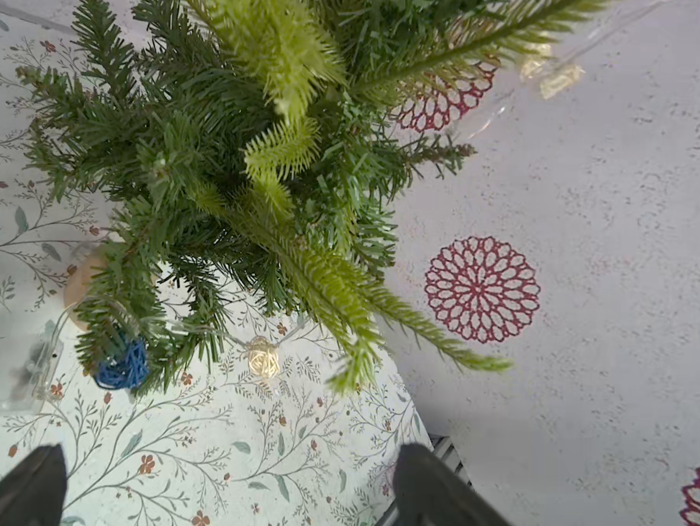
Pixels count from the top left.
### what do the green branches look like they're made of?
they look like plastic, like an artificial tree.

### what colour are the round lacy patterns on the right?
they're a dark red.

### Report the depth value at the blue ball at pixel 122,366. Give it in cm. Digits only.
17.4

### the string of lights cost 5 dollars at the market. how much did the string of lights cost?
5 dollars

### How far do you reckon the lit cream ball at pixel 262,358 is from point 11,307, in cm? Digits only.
27.1

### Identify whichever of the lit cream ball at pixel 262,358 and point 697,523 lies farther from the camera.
point 697,523

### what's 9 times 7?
63

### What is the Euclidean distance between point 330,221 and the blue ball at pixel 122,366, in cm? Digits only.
12.1

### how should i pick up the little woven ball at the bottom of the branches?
grip it gently so it doesn't get crushed, and don't tug on the wire.

